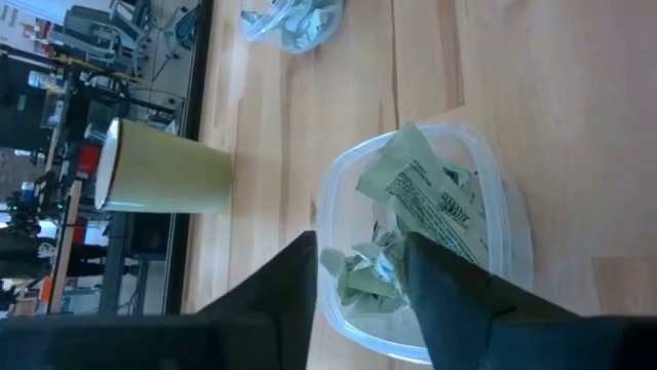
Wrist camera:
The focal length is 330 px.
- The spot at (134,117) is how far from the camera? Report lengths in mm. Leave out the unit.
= 3241
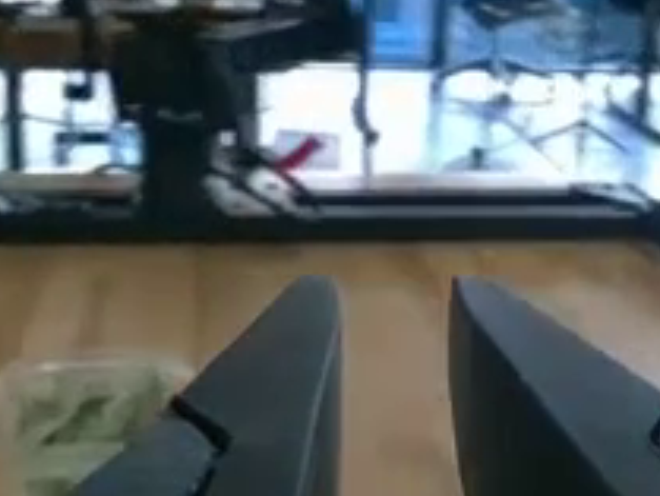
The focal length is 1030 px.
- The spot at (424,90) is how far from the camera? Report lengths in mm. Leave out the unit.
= 4465
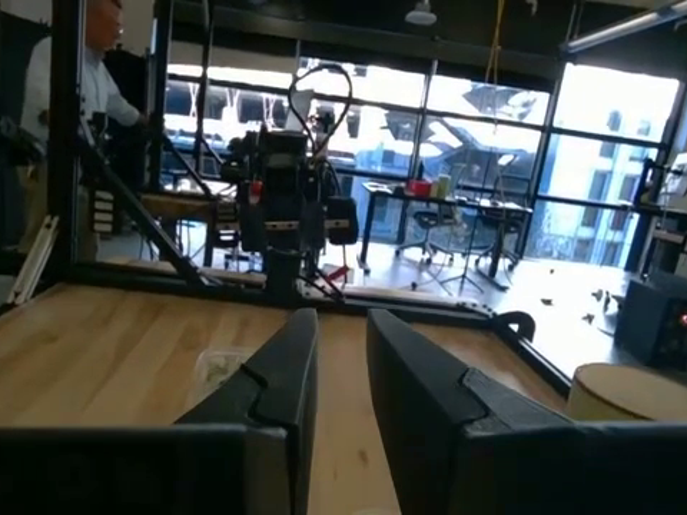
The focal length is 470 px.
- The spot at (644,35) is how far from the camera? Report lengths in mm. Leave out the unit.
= 4543
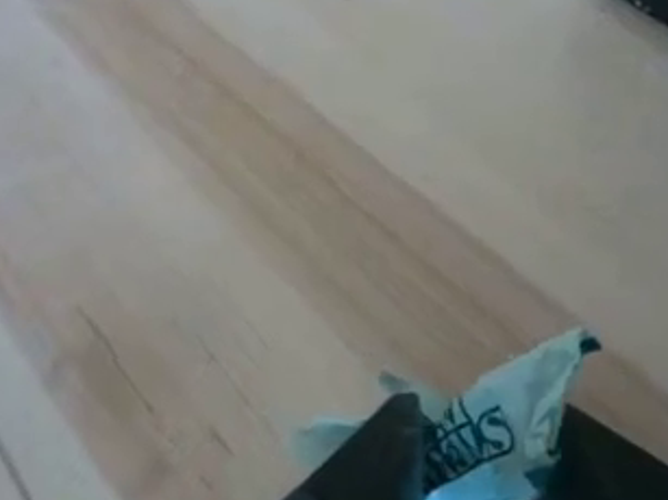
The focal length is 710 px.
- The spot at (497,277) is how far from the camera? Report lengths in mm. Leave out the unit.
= 124
